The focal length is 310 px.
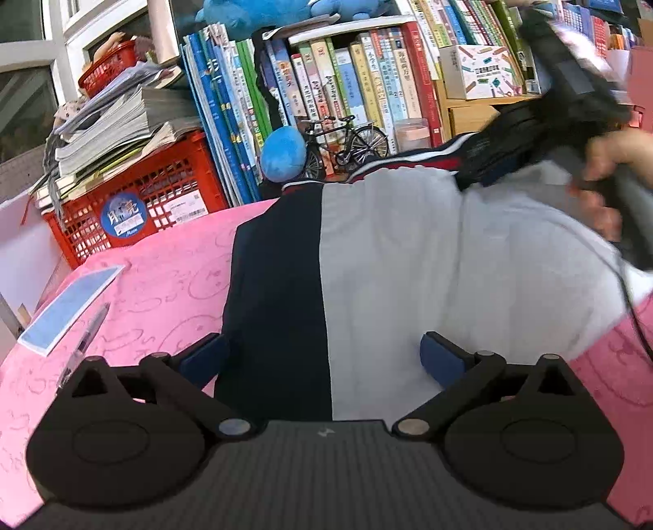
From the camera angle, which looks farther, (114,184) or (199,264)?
(114,184)

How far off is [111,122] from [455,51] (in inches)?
19.63

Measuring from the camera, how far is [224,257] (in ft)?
0.998

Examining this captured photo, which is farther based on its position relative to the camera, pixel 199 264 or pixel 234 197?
pixel 234 197

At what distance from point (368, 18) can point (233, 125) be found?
0.852 ft

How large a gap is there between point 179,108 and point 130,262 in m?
0.232

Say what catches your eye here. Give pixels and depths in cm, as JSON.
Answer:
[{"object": "pink cloth", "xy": [163, 286], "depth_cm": 28.8}, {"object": "crate", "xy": [134, 204], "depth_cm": 40.7}, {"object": "plush ball", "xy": [283, 152], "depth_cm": 38.1}]

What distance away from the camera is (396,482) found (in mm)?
43

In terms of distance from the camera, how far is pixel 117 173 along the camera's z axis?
0.308 meters

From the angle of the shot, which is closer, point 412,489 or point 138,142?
point 412,489

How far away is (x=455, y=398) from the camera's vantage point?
67 mm

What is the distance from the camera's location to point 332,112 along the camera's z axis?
0.422 meters

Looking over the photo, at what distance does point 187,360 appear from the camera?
9.7 centimetres

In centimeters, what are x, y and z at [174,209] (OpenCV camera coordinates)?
(-22.9, -8.4, 41.8)

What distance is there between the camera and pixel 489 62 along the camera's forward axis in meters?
0.355

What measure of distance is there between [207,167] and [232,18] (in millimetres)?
233

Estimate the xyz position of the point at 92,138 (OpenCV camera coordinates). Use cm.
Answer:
(-32.2, -17.5, 30.2)

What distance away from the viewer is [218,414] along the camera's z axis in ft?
0.207
